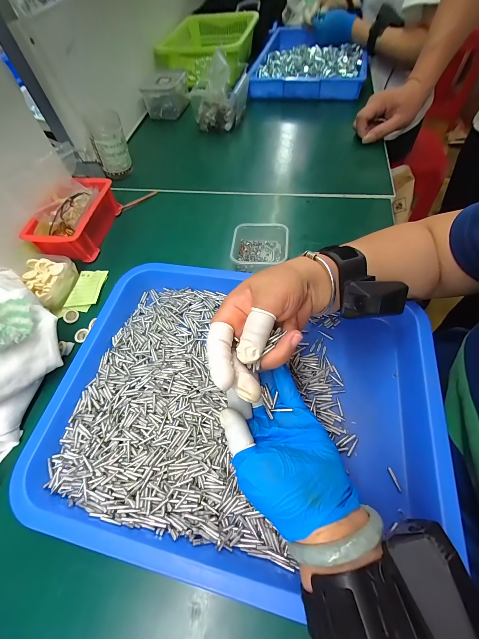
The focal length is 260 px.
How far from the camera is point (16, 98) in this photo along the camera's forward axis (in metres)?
0.365

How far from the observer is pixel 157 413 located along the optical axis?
0.916ft

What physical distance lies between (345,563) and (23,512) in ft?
0.854

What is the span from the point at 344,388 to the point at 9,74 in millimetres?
587

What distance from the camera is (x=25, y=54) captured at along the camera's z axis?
384mm

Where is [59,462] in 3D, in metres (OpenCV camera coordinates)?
(-0.181, 0.143, 0.262)

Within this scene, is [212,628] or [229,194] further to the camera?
[229,194]

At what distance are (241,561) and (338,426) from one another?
143 mm

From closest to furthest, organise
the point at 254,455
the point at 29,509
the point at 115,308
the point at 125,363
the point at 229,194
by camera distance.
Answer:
1. the point at 254,455
2. the point at 29,509
3. the point at 125,363
4. the point at 115,308
5. the point at 229,194

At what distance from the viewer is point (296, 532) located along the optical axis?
0.558 feet

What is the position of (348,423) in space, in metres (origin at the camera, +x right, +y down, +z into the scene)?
(0.112, 0.108, 0.270)

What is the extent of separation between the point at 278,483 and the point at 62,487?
215 mm

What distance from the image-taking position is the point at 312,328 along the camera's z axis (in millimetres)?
326

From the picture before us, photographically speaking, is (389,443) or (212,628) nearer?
(212,628)

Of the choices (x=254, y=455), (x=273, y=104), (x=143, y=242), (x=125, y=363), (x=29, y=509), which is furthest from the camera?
(x=273, y=104)

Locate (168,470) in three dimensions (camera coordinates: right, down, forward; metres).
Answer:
(-0.069, 0.146, 0.253)

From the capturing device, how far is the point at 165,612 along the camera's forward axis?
214 mm

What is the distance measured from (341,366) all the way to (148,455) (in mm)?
226

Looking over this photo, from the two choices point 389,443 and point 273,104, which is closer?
point 389,443

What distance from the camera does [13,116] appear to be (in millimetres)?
372

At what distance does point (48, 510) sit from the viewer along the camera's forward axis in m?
0.228

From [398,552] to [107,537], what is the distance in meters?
0.214

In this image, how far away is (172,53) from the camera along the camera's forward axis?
67.7 cm
